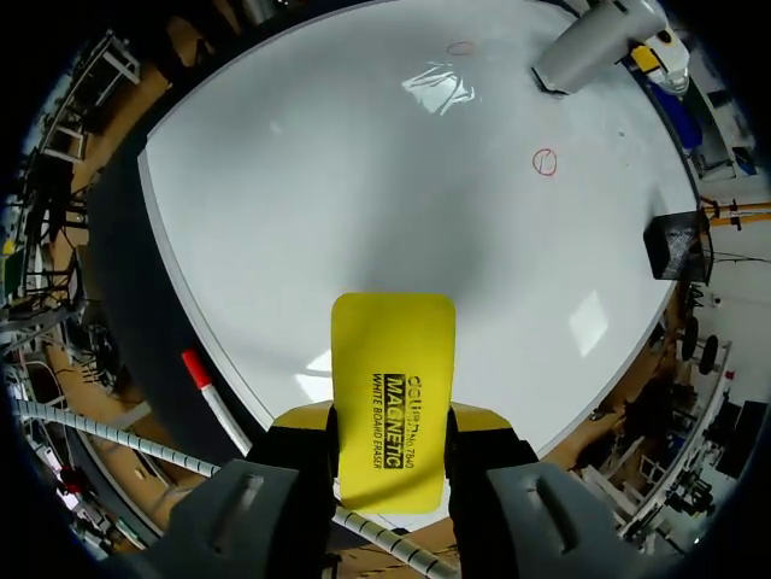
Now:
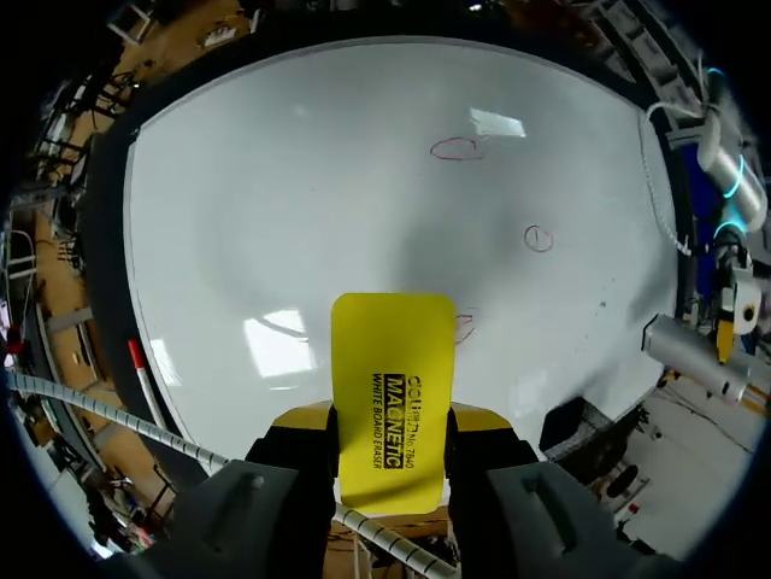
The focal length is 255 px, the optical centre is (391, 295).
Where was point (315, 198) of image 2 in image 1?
[381, 93]
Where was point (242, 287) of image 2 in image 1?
[338, 183]
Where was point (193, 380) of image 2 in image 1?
[291, 349]
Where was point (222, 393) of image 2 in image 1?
hidden
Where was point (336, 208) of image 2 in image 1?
[404, 94]
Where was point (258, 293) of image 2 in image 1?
[359, 181]
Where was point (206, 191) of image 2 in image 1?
[259, 128]
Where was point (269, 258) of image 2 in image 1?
[359, 146]
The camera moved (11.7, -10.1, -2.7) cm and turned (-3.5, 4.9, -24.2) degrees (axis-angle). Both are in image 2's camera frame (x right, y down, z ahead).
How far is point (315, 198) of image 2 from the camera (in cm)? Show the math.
Match in image 1: (381, 93)
Lens distortion: too large to triangulate
Depth ≈ 19.2 cm
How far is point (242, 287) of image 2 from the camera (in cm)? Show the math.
Match in image 1: (338, 183)
Lens distortion: too large to triangulate
Depth ≈ 19.7 cm
